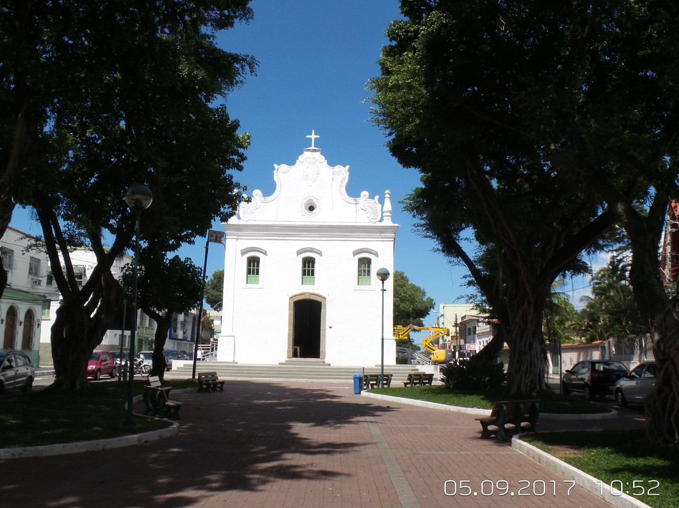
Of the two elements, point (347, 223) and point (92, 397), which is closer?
point (92, 397)

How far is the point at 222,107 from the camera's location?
16.0 metres

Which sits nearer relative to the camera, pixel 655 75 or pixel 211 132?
pixel 655 75

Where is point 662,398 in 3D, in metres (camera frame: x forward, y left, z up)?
(8.53, -4.70, -2.11)

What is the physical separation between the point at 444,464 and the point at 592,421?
6.99 meters

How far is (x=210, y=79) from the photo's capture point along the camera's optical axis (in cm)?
1366

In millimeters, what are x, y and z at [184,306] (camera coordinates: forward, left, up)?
(22609, 5968, -2022)

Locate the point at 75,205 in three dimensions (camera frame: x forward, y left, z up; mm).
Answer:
(16641, 7476, 1381)

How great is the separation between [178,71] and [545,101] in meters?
8.12

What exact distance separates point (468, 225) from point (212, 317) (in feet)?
177

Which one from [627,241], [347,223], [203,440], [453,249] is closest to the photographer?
[203,440]

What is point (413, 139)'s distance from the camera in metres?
16.3

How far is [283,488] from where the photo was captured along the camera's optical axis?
6.82 metres

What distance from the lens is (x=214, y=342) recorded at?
40.7 m

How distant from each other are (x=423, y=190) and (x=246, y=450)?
1223cm

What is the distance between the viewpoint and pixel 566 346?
3900cm

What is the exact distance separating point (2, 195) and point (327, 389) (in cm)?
1516

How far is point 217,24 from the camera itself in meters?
13.6

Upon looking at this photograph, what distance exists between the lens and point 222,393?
19.9 meters

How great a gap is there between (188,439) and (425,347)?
1642 inches

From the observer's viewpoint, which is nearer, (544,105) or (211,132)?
(544,105)

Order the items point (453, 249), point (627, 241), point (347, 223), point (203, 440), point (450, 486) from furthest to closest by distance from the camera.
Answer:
point (347, 223) > point (627, 241) > point (453, 249) > point (203, 440) > point (450, 486)

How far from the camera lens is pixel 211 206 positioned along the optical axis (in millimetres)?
16234
